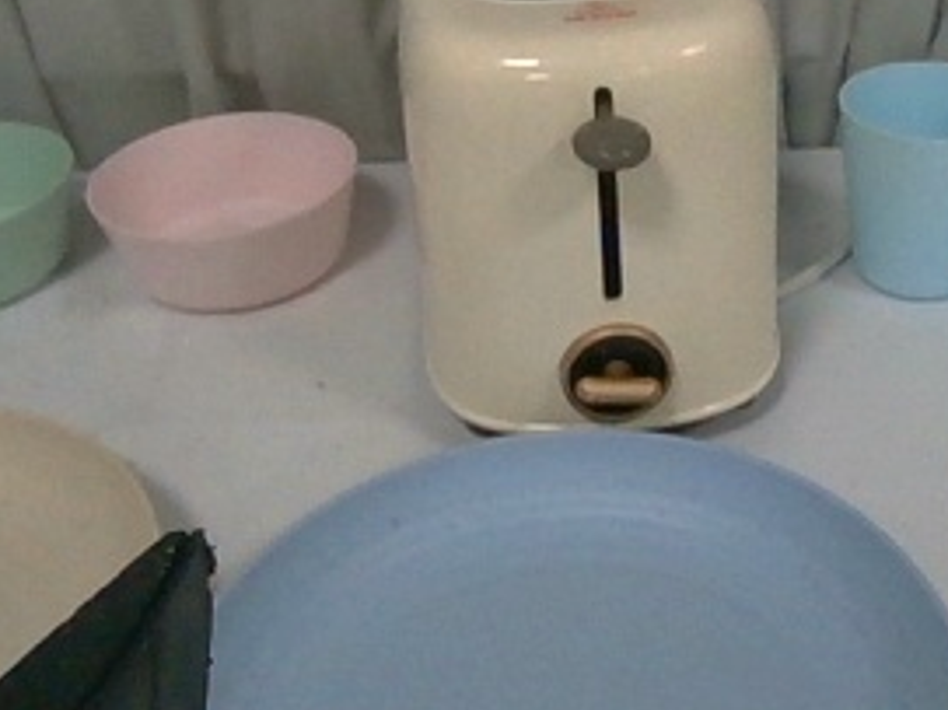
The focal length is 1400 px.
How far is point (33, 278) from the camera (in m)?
0.607
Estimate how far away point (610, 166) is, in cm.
43.2
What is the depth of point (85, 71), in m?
0.665
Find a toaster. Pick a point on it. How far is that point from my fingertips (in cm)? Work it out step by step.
Where the fingertips would meet: pixel (719, 539), depth ≈ 10.0 cm
Toaster: pixel (589, 120), depth ≈ 44.3 cm
Ahead = object depth - fingertip depth = 44.3 - 10.0 = 34.3 cm
Right of the fingertips ≈ -1.4 cm
Down from the fingertips ≈ -5.6 cm
Distance = √(ahead² + right² + down²) = √(34.3² + (-1.4)² + (-5.6)²) = 34.8 cm
